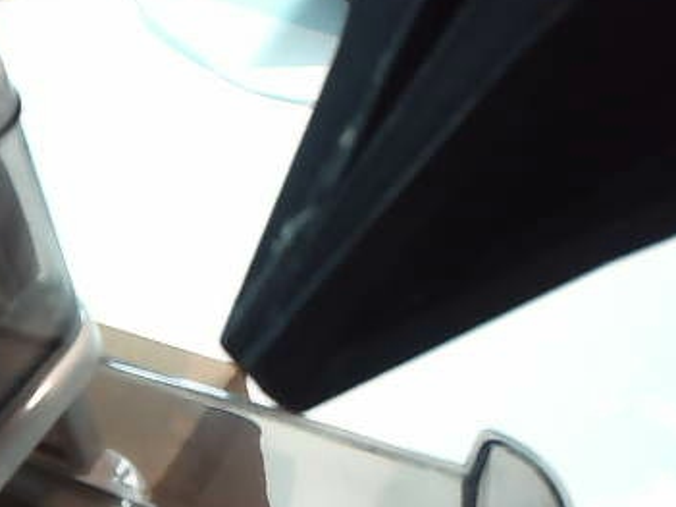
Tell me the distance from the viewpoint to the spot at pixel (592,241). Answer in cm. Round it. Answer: Approximately 9 cm.
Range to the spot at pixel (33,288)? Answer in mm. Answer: Approximately 142 mm.
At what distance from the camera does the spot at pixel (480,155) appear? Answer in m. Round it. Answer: Approximately 0.08 m.
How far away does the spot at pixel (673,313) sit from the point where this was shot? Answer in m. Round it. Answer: Approximately 0.35 m.
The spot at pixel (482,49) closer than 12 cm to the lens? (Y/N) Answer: Y.
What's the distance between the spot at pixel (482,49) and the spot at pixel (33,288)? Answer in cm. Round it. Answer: Approximately 9 cm.
